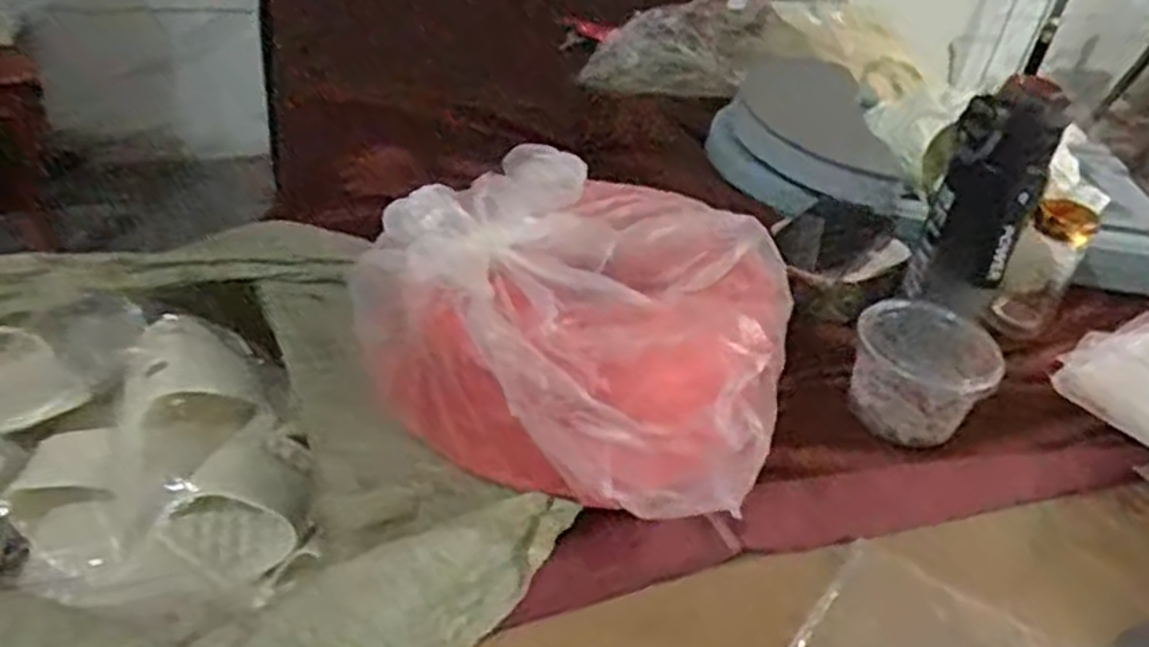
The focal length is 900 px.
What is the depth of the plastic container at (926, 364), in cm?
76.0
